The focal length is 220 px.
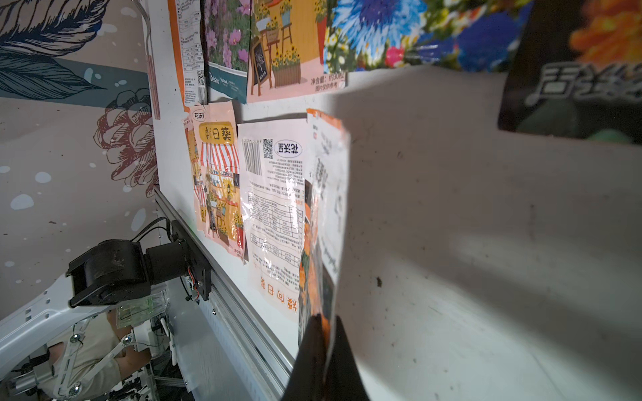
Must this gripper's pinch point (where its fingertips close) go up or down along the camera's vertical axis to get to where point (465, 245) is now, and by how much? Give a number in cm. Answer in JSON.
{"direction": "up", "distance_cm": 3.1}

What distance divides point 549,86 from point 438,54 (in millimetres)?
41

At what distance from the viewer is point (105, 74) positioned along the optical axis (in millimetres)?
514

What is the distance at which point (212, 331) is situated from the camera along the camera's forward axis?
0.412m

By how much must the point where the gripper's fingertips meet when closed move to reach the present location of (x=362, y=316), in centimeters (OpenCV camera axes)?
(2.7, 2.4, 5.8)

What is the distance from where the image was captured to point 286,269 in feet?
0.698

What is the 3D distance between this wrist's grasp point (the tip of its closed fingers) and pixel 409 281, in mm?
57

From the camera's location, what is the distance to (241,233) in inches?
10.61

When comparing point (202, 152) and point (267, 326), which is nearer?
point (267, 326)

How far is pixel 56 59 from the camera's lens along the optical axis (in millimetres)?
462

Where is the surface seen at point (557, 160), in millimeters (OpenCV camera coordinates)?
(82, -12, 78)

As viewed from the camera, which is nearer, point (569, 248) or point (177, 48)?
point (569, 248)

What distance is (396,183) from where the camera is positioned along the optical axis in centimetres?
12.2

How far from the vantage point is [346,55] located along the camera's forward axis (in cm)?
12.9

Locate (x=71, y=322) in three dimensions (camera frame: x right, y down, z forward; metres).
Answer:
(-0.356, 0.165, 0.320)

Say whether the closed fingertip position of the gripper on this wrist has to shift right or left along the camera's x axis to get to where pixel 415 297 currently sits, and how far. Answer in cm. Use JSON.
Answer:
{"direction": "right", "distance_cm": 5.1}

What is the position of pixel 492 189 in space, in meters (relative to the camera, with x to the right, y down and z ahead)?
(0.070, -0.003, 0.093)

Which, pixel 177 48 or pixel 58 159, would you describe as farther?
pixel 58 159

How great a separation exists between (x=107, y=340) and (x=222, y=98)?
1475 millimetres

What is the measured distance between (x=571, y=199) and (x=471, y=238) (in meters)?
0.034

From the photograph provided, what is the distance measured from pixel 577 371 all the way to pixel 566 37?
0.108m

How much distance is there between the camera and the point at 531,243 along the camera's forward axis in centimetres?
8.6

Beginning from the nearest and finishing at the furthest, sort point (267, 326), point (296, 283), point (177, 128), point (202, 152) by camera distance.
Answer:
point (296, 283)
point (267, 326)
point (202, 152)
point (177, 128)

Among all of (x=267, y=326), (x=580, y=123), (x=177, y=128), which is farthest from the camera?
(x=177, y=128)

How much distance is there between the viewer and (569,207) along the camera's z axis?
7.8cm

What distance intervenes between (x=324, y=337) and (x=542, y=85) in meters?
0.108

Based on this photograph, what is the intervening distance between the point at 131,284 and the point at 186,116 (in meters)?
0.260
